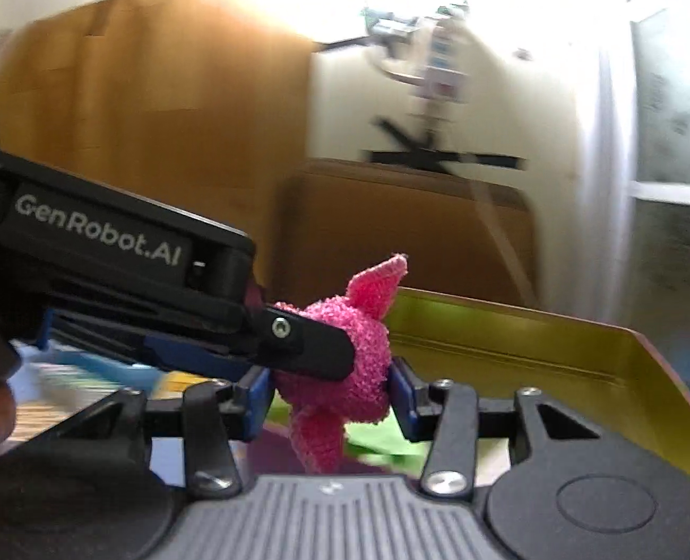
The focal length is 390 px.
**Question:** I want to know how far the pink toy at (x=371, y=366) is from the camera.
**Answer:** 5.1 in

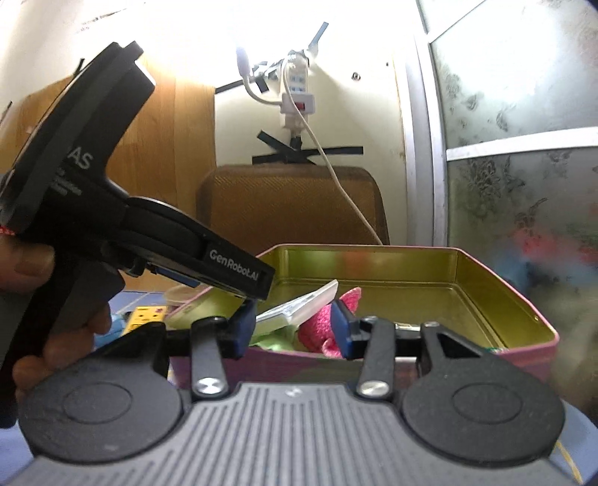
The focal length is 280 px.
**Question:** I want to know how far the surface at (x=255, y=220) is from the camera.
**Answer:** 20.5 in

